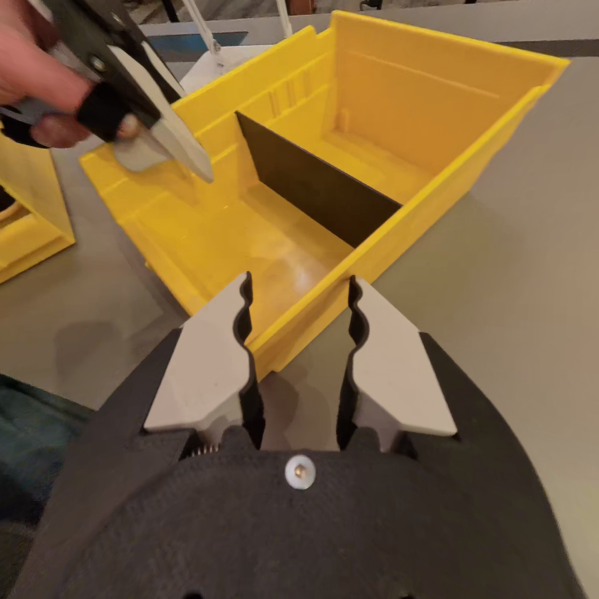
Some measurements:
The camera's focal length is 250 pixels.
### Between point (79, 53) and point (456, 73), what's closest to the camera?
point (79, 53)

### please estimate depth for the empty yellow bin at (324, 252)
roughly 9.4 inches

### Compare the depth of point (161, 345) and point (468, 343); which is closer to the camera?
point (161, 345)

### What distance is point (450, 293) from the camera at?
roughly 8.3 inches

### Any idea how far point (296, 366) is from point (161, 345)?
roughly 5.2 inches

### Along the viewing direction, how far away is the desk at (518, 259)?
roughly 8.6 inches

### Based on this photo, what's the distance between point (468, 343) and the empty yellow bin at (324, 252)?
roughly 5.5 inches

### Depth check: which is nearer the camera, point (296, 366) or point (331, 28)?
point (296, 366)

